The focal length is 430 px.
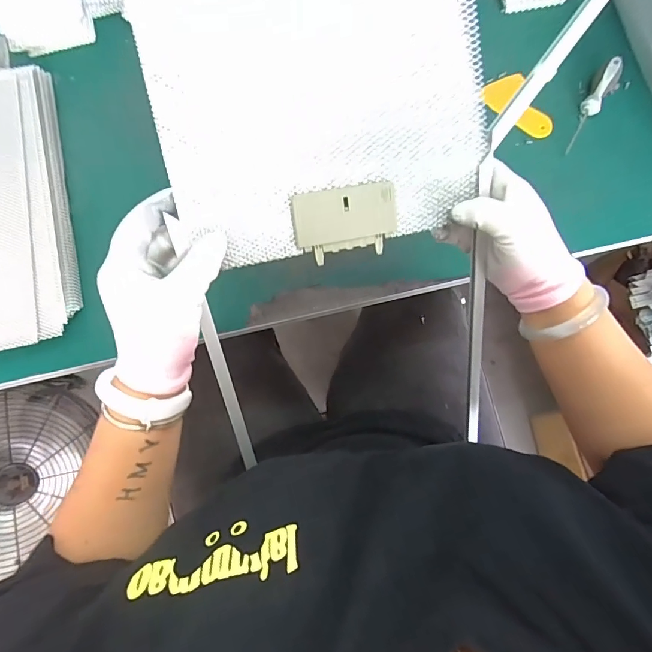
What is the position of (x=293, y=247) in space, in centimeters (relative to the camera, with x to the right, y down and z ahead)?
(-2.6, -6.2, 34.0)

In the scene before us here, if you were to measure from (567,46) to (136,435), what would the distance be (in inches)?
17.86

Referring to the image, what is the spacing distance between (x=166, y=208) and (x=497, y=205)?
25.9 centimetres

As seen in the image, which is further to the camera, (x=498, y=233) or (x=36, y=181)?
(x=36, y=181)

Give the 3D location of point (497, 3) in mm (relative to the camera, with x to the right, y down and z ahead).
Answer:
(244, -458, 607)

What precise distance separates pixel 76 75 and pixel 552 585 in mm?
734

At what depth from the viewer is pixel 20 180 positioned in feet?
1.620

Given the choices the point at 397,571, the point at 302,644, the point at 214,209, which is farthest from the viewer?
the point at 214,209

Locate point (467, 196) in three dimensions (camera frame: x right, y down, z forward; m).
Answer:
(0.121, -0.111, 0.364)

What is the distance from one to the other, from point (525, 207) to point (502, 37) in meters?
0.437

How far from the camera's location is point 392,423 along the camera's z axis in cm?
54.8

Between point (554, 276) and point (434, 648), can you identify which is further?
point (554, 276)

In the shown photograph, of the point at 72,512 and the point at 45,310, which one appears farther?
the point at 45,310

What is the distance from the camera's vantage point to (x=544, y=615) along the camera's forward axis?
8.39 inches

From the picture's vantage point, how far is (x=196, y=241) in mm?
316

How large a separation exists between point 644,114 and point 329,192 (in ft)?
1.831

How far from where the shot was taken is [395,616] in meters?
0.216

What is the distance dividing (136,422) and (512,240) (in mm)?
322

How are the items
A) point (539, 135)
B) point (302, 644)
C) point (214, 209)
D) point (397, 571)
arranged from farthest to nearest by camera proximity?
point (539, 135)
point (214, 209)
point (397, 571)
point (302, 644)

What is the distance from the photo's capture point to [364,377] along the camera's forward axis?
693mm

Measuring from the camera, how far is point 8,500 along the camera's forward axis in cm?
84.3

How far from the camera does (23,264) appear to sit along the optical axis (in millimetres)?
468

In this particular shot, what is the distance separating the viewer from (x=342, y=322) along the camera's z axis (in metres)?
1.126
